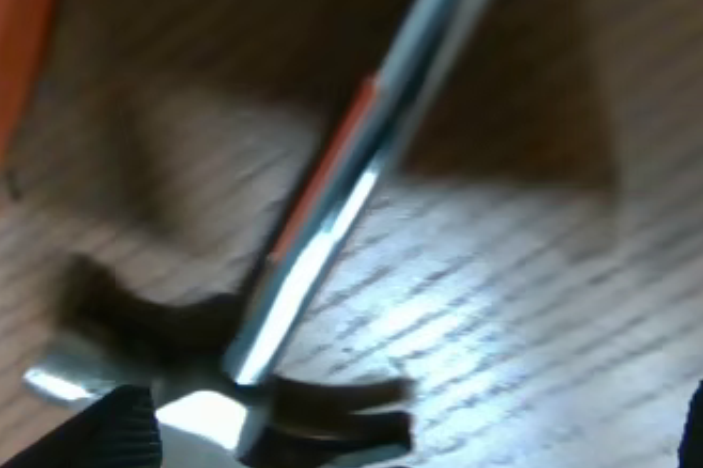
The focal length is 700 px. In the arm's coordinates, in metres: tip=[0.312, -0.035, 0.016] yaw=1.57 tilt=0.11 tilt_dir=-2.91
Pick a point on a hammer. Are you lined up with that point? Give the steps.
Hammer: at (276, 439)
Going straight down, the gripper lands at: (387, 331)
Error right in the image ≈ -0.020 m
Error up in the image ≈ -0.021 m
Image right, in the arm's axes = (cos(yaw), sin(yaw)) = (cos(1.57), sin(1.57)) = (0.001, 1.000)
Image up, in the arm's axes = (-sin(yaw), cos(yaw)) = (-1.000, 0.001)
Move = error right × image right + error up × image up = -0.020 × (0.001, 1.000) + (-0.021) × (-1.000, 0.001) = (0.021, -0.020) m
New position = tip + move = (0.312, -0.035) + (0.021, -0.020) = (0.333, -0.055) m
Length of the move = √(0.021² + (-0.020)²) = 0.029 m
Lined up (within 0.02 m)? 0.029 ≥ 0.02, so no
